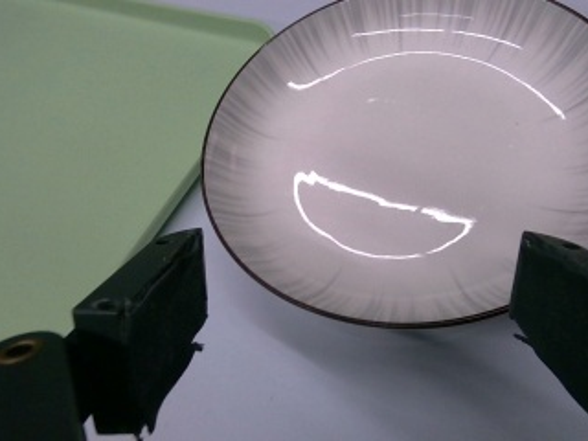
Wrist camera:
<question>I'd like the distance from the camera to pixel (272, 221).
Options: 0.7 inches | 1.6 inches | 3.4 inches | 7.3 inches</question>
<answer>7.3 inches</answer>
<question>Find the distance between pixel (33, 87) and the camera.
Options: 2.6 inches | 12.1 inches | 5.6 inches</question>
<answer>12.1 inches</answer>
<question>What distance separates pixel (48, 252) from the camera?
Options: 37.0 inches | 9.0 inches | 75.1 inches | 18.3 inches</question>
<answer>9.0 inches</answer>
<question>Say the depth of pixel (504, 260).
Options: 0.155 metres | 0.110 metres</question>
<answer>0.155 metres</answer>
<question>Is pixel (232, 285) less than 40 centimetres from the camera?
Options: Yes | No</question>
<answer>Yes</answer>
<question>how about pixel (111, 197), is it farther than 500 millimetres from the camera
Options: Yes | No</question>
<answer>No</answer>
